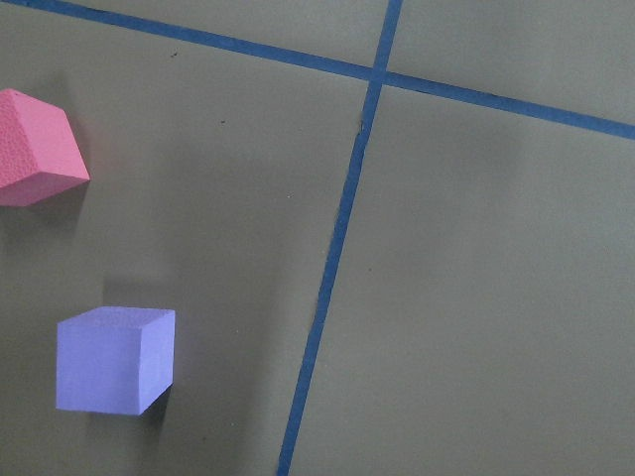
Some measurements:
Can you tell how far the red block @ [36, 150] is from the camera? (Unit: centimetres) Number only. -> 30.9
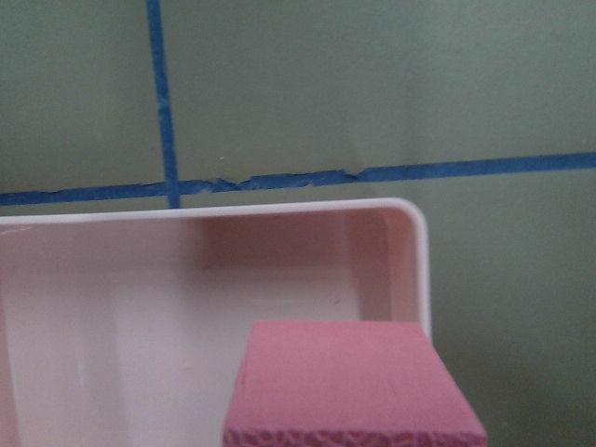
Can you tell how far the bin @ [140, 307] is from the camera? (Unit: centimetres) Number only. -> 32.3
